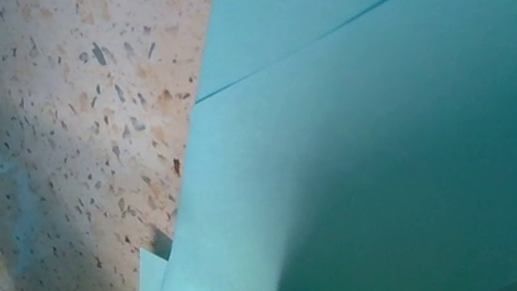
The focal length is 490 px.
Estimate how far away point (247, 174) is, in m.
0.089
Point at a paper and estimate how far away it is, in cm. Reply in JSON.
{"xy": [476, 133], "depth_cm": 6.2}
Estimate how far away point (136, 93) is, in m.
0.100
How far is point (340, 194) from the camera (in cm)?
7.9
